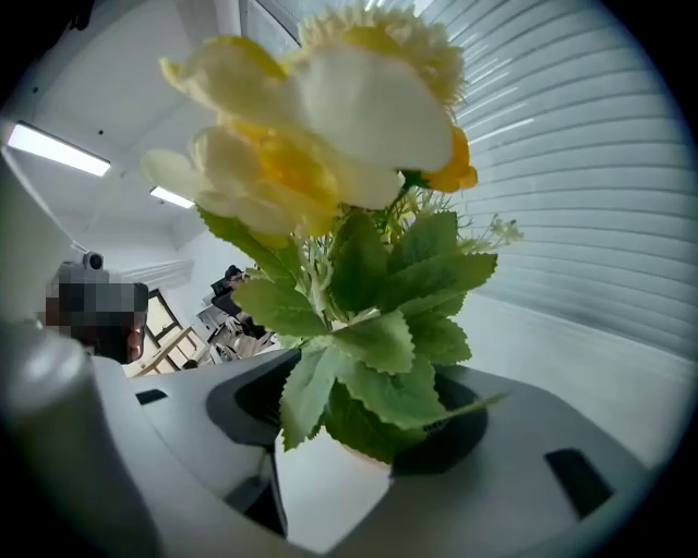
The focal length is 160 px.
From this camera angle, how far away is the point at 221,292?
1.700m

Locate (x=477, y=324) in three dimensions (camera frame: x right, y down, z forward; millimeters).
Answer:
(209, 82, 215)

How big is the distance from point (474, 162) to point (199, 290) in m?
5.269

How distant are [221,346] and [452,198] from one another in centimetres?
273.3

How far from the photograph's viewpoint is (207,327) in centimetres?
339.2

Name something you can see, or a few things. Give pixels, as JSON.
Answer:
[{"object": "blooms", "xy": [327, 110]}]

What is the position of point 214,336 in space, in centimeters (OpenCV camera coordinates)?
(-326.1, 158.7, 330.1)

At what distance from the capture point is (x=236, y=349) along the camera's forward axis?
2.356 m

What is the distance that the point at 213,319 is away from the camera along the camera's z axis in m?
3.477

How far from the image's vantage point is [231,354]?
184.6 centimetres

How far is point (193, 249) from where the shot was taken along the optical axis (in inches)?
132.84

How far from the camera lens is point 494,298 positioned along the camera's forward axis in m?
0.248

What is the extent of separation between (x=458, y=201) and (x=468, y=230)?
0.185 feet

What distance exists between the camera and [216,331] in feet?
11.244
